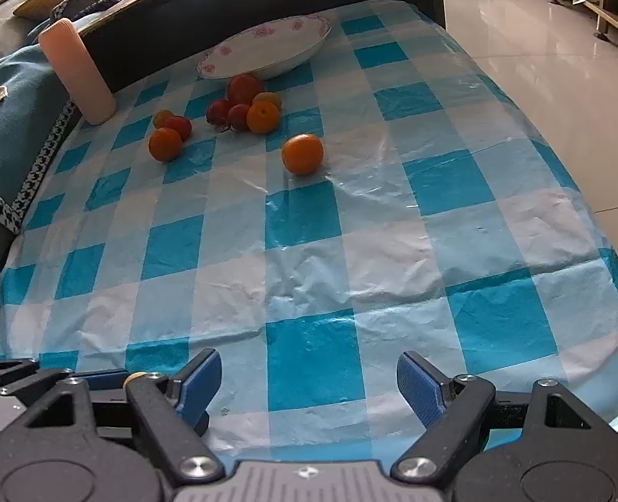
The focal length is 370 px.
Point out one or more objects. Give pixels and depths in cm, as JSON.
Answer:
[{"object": "plate", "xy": [266, 48], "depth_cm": 47.3}]

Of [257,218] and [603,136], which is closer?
[257,218]

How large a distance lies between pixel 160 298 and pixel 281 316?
0.337ft

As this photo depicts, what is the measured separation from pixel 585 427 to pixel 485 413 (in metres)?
0.026

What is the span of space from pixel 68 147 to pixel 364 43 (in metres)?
0.472

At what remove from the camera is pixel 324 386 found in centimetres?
19.7

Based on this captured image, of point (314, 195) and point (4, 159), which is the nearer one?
point (314, 195)

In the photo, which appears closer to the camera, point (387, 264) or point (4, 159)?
point (387, 264)

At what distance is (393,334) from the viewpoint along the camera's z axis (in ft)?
0.669

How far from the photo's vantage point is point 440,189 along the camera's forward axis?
25.5 centimetres

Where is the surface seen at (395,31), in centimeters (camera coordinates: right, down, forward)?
(11.6, -29.5, 42.6)

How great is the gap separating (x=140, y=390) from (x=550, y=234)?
0.243 metres

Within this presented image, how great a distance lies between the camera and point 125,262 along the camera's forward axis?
0.301 metres

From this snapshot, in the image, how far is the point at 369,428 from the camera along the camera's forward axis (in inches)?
6.96

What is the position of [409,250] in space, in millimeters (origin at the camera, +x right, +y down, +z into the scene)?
(65, -1, 233)

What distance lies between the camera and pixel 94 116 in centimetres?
49.3

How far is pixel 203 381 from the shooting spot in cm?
10.5

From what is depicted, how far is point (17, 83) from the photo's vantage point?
40.8 centimetres
